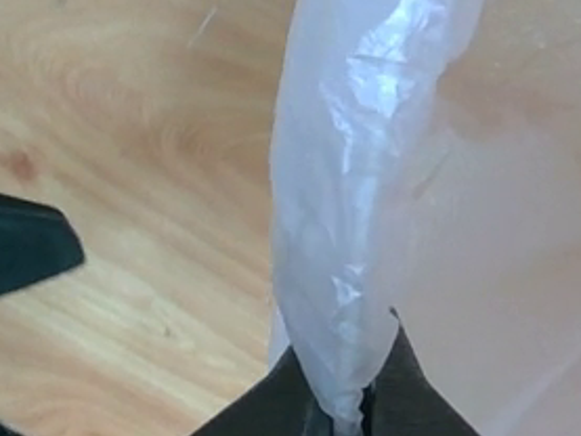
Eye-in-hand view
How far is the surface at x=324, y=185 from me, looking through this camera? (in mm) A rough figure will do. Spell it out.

one hundred ten millimetres

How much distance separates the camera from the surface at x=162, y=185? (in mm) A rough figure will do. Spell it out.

four hundred nineteen millimetres

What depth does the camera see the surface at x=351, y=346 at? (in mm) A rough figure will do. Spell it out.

one hundred six millimetres

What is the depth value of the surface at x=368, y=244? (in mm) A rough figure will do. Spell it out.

one hundred five millimetres

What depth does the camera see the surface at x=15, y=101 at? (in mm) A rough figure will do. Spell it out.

four hundred nineteen millimetres

